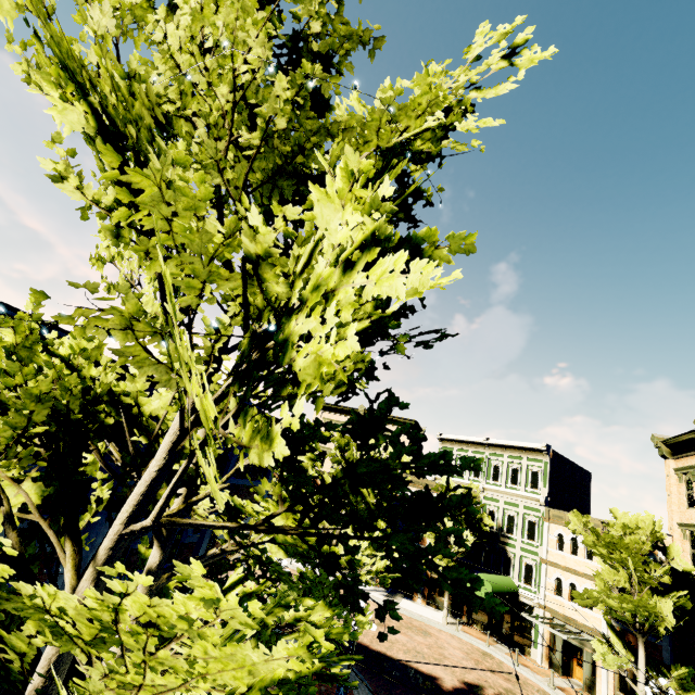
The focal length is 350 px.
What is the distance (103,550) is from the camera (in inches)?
164

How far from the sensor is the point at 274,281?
315 centimetres

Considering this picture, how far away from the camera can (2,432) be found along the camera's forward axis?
12.1 ft

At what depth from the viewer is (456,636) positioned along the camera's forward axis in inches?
955

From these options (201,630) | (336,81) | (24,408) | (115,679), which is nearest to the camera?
(201,630)

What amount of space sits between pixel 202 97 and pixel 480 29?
5966mm

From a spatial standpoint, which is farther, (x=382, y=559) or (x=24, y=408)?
(x=382, y=559)

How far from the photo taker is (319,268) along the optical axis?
2.89 m

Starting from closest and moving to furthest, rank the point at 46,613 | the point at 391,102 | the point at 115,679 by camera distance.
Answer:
the point at 46,613
the point at 115,679
the point at 391,102

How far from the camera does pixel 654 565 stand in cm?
1800

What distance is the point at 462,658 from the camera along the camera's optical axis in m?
21.1

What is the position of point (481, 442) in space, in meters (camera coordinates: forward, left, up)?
(31.83, -12.28, -8.70)

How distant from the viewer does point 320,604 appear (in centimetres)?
560

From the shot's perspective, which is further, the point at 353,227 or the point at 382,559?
the point at 382,559

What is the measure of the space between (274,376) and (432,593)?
108 ft

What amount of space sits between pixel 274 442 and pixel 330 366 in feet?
2.39

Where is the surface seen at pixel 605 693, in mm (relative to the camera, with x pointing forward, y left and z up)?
(19719, -14635, -19626)

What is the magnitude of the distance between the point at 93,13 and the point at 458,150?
6366mm

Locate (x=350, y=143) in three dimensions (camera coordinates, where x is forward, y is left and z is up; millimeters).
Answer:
(6305, -49, 3694)

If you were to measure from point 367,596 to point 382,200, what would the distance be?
689 cm

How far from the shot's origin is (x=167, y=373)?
367 centimetres

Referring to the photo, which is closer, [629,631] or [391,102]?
[391,102]

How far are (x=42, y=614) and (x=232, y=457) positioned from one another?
10340 mm
